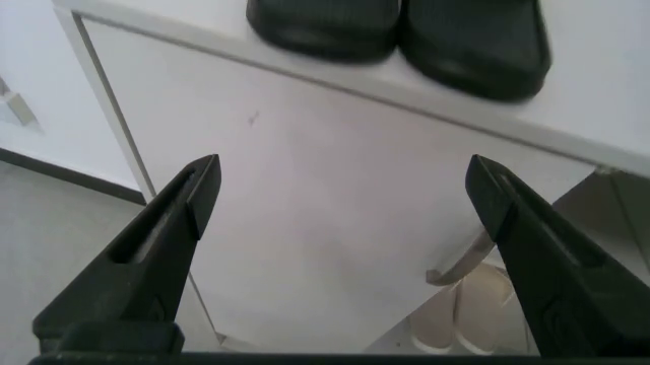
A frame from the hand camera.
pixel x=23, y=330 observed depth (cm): 69.6
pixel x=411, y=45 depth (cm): 18.8
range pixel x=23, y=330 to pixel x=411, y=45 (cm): 93.3
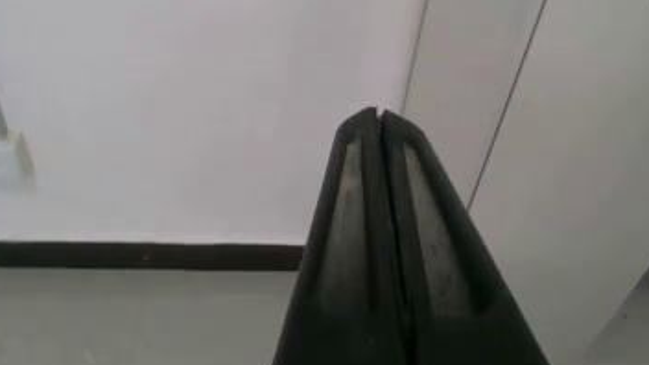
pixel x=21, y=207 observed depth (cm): 87.5
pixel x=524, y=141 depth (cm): 47.1
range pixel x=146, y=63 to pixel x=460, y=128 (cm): 38.3
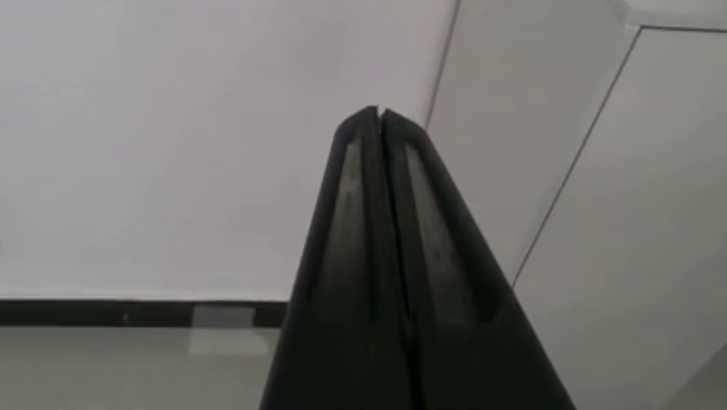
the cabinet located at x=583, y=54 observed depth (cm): 35.1
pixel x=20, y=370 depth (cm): 84.1
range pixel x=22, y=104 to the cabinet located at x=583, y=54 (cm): 52.9
